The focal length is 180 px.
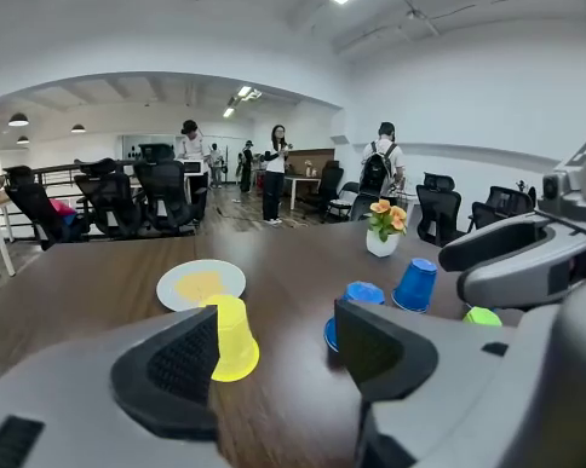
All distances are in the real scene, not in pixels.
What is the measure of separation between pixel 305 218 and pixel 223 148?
349.2 centimetres

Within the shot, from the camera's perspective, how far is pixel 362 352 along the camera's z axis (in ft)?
0.230

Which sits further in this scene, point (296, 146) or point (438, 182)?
point (296, 146)

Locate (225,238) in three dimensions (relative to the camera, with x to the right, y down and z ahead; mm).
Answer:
(-190, 16, 498)

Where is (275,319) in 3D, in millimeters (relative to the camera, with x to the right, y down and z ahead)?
(-24, 128, 261)

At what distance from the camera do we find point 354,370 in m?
0.073

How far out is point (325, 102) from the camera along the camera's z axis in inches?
99.19

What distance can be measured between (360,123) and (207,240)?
3174 mm

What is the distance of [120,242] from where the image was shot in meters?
0.378

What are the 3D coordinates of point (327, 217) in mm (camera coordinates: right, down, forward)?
(671, -322, 3517)

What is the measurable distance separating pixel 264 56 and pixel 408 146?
2.402m

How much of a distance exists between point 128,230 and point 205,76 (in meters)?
2.070

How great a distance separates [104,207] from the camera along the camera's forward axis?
3.604ft

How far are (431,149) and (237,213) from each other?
326.0cm

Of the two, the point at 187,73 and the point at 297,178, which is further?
the point at 297,178

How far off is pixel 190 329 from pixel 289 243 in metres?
0.454

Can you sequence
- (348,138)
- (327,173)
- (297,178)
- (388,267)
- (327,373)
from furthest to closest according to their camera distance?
(297,178) → (327,173) → (348,138) → (388,267) → (327,373)

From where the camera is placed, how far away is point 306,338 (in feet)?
0.776

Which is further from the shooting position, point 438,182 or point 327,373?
point 438,182

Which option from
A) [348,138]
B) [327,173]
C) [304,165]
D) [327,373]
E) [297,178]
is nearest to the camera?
[327,373]

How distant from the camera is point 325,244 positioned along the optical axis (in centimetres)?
53.3

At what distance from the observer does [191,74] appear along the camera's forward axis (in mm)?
1541

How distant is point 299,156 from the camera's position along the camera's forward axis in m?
4.368
